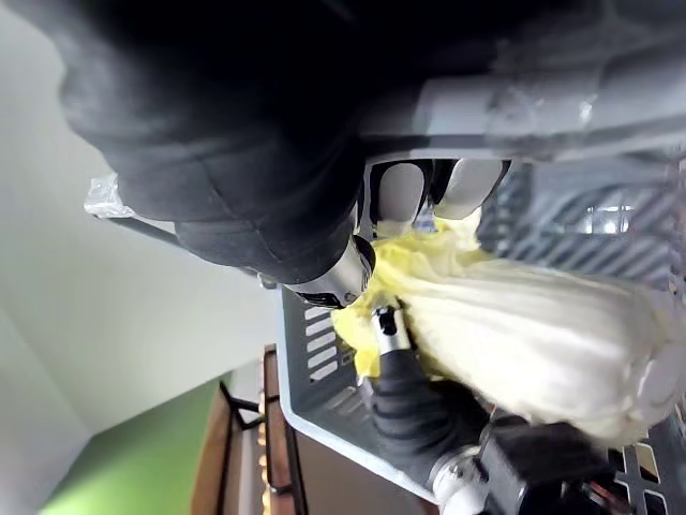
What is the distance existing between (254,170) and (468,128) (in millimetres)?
44

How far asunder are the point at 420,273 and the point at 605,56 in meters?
0.230

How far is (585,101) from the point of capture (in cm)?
5.7

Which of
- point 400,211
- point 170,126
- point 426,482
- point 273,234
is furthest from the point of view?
point 426,482

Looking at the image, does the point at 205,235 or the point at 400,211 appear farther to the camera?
the point at 400,211

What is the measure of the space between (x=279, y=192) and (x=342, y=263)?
0.141 feet

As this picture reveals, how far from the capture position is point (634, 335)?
0.569 feet

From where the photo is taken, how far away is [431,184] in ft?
0.304

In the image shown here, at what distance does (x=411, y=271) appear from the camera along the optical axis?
0.283 metres

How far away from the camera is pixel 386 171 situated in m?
0.086

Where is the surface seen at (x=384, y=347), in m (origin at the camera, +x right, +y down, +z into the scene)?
(0.040, 0.062, 0.259)

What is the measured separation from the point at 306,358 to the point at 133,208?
0.302 meters

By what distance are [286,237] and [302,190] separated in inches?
0.46

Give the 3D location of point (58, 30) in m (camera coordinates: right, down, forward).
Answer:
(-0.033, -0.028, 0.037)

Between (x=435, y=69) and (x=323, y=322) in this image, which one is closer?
(x=435, y=69)

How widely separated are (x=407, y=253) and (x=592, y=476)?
191 mm

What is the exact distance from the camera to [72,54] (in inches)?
1.57

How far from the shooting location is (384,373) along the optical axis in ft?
0.819

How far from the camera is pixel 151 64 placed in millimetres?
40

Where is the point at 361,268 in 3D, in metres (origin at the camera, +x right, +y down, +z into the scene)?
(0.010, 0.000, 0.113)

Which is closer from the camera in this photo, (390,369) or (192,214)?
(192,214)

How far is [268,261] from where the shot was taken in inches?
2.92

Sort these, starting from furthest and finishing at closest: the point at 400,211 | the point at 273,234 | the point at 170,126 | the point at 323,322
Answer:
the point at 323,322 > the point at 400,211 > the point at 273,234 > the point at 170,126
